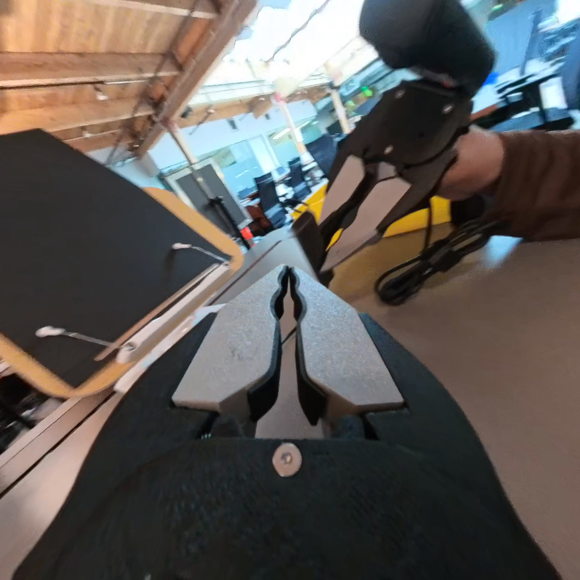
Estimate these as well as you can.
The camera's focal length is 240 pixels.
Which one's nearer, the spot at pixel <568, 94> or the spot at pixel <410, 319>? The spot at pixel <410, 319>.
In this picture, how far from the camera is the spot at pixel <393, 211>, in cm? ~19.3 cm.
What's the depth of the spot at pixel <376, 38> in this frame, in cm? ~12.6 cm.
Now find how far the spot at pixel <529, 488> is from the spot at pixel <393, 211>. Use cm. ~17.9 cm.
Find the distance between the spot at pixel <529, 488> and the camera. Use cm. ~12.0 cm.
